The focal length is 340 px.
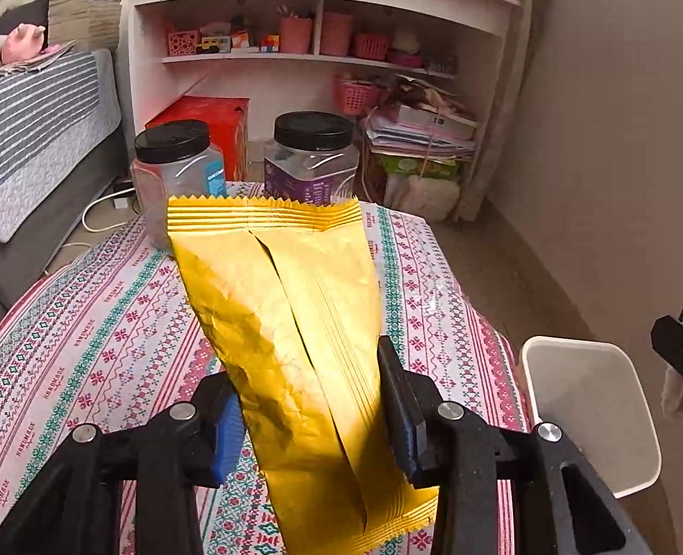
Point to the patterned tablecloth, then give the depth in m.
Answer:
(103, 340), 0.293 m

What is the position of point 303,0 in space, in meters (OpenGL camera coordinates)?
(-0.101, 0.851, -0.783)

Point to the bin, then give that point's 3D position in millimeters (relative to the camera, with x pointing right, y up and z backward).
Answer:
(595,395), at (400, -188, -398)

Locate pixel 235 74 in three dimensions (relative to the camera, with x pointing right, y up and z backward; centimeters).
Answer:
(-36.3, 71.7, -100.0)

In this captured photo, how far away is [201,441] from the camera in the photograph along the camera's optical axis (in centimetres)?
7.1

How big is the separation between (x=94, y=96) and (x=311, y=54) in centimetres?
68.4

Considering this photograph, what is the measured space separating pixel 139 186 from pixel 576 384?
67.7cm

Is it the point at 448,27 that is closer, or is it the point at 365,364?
the point at 365,364

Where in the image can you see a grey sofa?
[10, 142]

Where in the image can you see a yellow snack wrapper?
(291, 340)

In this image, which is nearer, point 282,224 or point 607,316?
point 282,224

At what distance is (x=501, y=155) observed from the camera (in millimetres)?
971

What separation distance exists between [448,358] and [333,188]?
0.233 m

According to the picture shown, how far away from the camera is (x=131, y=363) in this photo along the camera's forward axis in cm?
28.2

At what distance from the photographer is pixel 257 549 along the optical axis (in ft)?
0.614

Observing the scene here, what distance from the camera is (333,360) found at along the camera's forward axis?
0.303ft

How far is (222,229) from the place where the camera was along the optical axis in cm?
9.4

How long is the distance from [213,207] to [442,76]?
3.717 feet

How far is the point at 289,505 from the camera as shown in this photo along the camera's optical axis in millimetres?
83

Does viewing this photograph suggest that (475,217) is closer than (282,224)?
No

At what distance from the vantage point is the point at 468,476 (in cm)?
5.7
